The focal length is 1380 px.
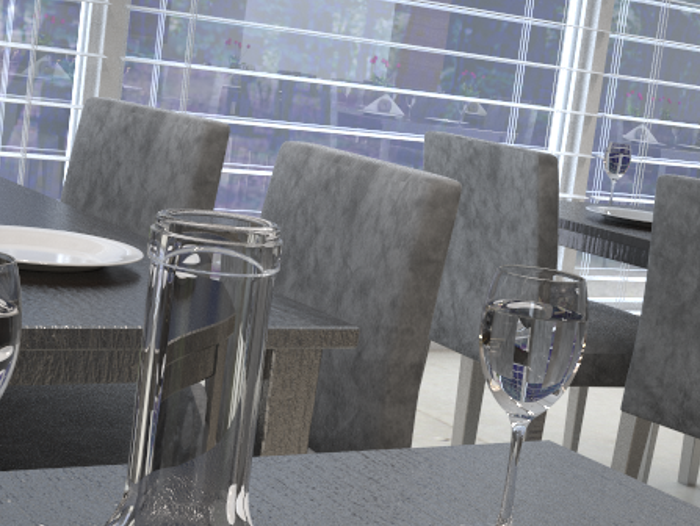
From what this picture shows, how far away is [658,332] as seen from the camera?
210 centimetres

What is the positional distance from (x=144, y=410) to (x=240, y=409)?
0.06ft

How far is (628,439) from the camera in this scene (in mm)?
2159

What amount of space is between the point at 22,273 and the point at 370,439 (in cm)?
39

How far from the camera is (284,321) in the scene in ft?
3.96

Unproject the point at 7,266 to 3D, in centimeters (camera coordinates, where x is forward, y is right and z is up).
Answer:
(52, -13, 0)

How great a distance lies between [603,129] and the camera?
4827mm

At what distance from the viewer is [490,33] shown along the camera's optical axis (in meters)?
4.49

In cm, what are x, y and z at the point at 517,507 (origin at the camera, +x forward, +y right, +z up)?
(76, 9, -13)

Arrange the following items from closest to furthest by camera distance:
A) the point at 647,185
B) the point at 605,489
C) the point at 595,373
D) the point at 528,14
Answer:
the point at 605,489 → the point at 595,373 → the point at 528,14 → the point at 647,185

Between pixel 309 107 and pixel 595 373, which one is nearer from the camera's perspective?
pixel 595 373

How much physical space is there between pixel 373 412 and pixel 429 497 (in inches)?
25.6

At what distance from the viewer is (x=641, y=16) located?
4.82 metres

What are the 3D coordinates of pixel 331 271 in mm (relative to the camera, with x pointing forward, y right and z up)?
(1517, -20, -9)

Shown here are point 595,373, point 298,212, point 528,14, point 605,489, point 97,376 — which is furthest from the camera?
point 528,14

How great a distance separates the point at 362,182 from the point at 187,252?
4.15ft

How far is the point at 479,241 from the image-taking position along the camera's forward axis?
2.39 metres

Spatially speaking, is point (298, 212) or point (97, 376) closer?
point (97, 376)

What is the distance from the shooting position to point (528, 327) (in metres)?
0.66

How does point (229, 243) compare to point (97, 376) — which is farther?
point (97, 376)

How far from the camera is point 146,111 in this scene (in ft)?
6.63

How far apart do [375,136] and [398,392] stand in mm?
2816

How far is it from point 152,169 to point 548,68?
2886 millimetres
